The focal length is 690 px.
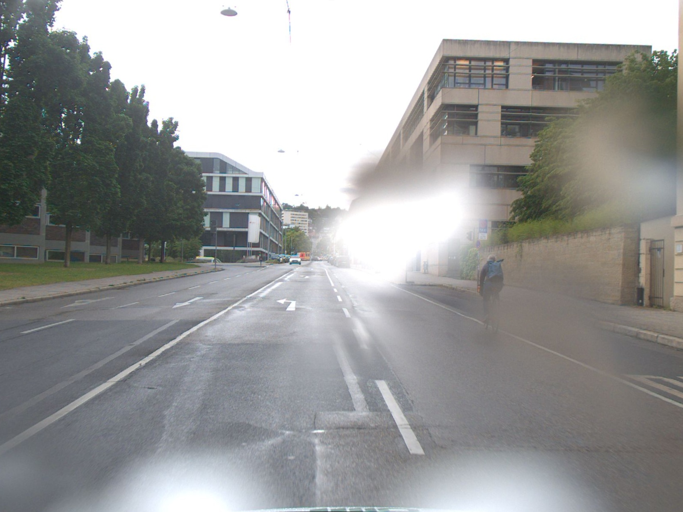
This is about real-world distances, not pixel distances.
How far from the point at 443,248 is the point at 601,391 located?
46357mm

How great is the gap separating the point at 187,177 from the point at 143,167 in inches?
616

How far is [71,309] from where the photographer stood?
18.7m

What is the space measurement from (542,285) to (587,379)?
2293cm

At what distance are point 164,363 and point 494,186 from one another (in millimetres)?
47889

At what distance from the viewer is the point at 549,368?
9976 millimetres

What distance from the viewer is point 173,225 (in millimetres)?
70871

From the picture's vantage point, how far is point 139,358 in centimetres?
1006

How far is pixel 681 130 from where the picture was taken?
20.7 m

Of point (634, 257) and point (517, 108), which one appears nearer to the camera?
point (634, 257)

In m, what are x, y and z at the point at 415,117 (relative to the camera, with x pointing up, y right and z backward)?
(13.43, 7.56, -70.06)

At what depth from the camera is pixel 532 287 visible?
32540mm

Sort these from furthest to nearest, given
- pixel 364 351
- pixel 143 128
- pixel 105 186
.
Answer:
pixel 143 128 > pixel 105 186 > pixel 364 351

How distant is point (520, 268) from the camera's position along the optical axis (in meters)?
34.9

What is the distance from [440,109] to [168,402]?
5163 centimetres

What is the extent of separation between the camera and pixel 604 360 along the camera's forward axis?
1110 cm

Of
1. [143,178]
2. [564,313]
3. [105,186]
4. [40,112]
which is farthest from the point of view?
[143,178]

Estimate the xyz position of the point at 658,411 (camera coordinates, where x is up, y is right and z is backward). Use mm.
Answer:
(-1529, 3279, -7203)

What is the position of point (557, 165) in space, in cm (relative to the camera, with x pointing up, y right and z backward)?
(445, 1115, -3586)

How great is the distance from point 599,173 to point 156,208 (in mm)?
43704

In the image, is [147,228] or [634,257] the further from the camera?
[147,228]

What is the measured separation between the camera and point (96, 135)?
4503 cm

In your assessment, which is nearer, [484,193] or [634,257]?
[634,257]
